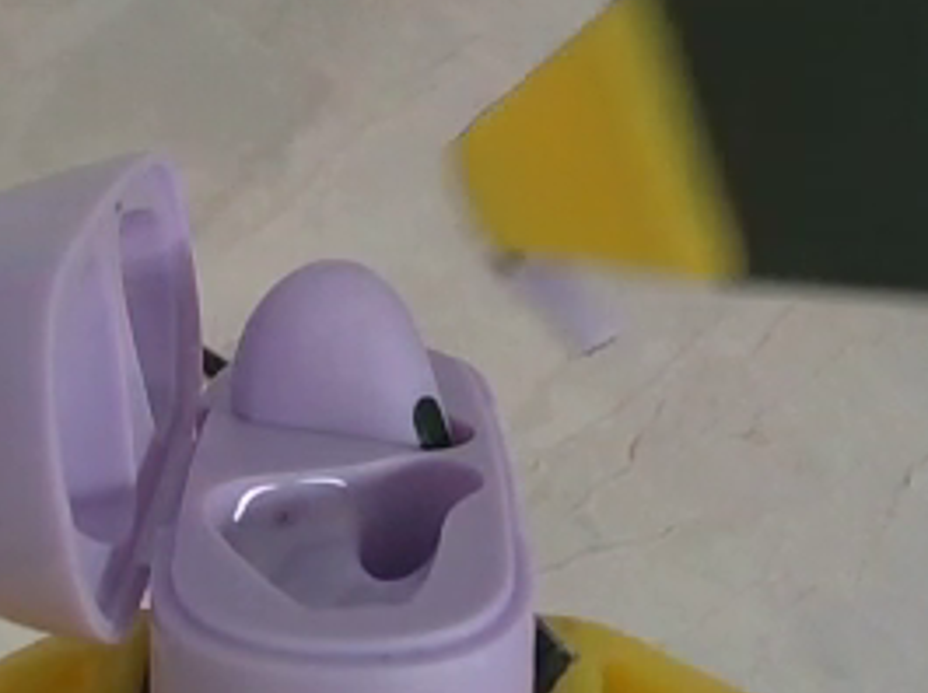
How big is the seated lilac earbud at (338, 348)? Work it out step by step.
Physical size ≈ 1.2 cm
Opposite edges: (244, 334), (427, 362)
Size in the image = √((427 - 244)² + (362 - 334)²) = 185 px
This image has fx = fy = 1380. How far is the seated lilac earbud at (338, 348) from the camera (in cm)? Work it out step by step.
Distance from the camera = focal length × physical size / size in the image = 1380 × 1.2 / 185 = 9.0 cm
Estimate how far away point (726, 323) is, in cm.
46.2
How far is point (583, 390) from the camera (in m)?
0.414
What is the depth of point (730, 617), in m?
0.386
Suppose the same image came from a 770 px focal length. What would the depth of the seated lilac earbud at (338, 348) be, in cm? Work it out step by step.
Distance from the camera = focal length × physical size / size in the image = 770 × 1.2 / 185 = 5.0 cm
